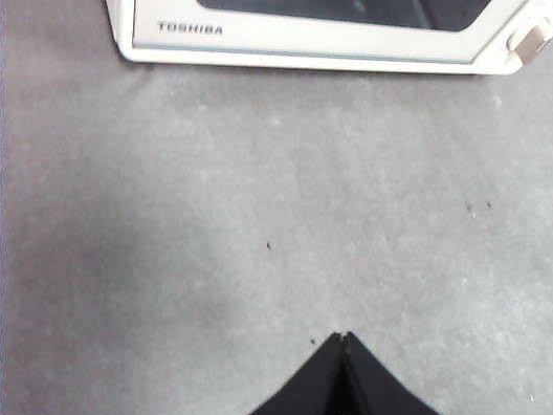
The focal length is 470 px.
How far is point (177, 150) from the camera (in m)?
0.328
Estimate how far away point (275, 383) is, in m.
0.296
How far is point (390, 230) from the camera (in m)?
0.376
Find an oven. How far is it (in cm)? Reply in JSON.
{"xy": [312, 37], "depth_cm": 34.3}
